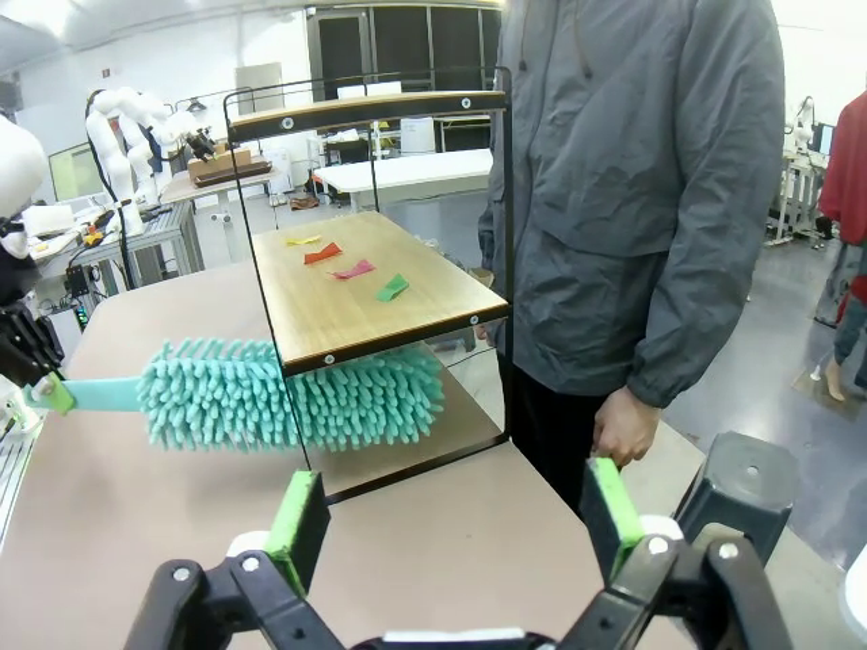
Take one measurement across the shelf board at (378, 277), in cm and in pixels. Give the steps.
Actual span ≈ 20.0 cm
Edge pixels: (267, 307), (447, 260)
Span in the image = √((447 − 267)² + (307 − 260)²) = 186 px
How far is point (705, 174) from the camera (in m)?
0.393
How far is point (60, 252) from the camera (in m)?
1.845
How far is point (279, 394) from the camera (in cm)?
41.5
